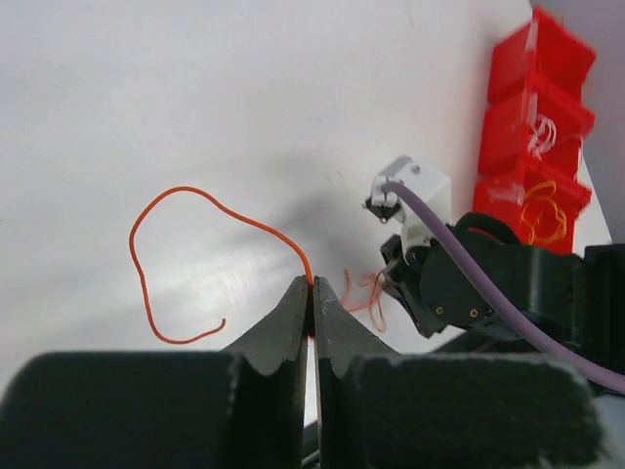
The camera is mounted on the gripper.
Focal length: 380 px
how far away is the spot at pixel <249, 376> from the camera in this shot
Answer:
Its depth is about 0.038 metres.
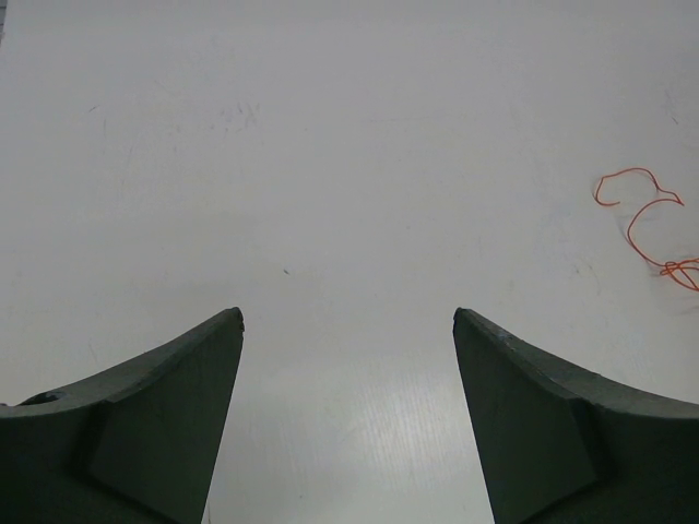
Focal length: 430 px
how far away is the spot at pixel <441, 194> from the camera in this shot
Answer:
Its depth is about 0.465 metres.
